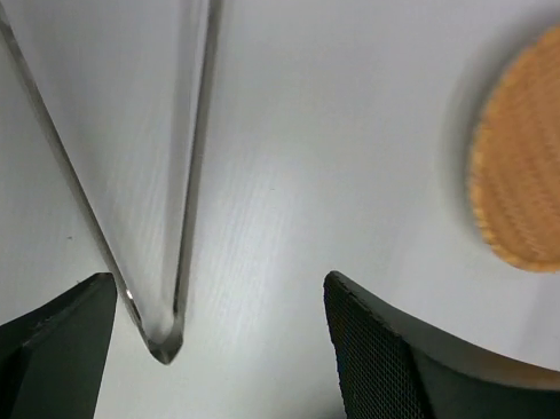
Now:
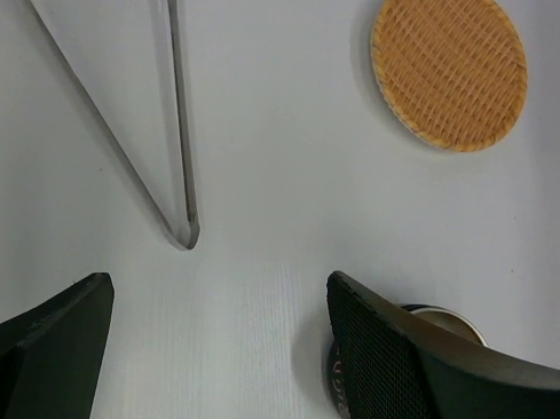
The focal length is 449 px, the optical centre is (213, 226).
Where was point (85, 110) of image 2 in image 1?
[57, 152]
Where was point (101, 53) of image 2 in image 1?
[92, 65]
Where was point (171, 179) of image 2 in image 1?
[160, 259]
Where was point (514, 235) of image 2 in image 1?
[546, 355]
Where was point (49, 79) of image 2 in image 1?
[8, 98]
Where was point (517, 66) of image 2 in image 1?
out of view
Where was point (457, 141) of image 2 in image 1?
[534, 258]
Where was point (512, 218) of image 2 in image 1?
[553, 337]
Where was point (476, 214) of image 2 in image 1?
[515, 330]
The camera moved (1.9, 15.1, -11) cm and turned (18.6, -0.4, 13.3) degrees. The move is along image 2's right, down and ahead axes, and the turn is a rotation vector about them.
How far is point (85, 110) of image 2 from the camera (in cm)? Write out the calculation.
Match in image 1: (57, 152)
Lens distortion: small
Corrected for the turn = (57, 152) rotated by (-18.6, 0.4, -13.3) degrees = (63, 336)
Disparity in y = 336 - 110 = 226 px
Pixels from centre = 336 - 226 = 110 px
Depth = (focal length × move down - pixels from centre × move ahead) / disparity = (449 × 15.1 - 110 × (-11)) / 226 = (6779.9 - (-1210)) / 226 = 7989.9 / 226 = 35.4 cm
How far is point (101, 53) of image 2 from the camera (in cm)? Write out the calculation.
Match in image 1: (92, 65)
Lens distortion: small
Corrected for the turn = (92, 65) rotated by (-18.6, 0.4, -13.3) degrees = (86, 246)
Disparity in y = 246 - 53 = 193 px
Pixels from centre = 246 - 226 = 20 px
Depth = (focal length × move down - pixels from centre × move ahead) / disparity = (449 × 15.1 - 20 × (-11)) / 193 = (6779.9 - (-220)) / 193 = 6999.9 / 193 = 36.3 cm
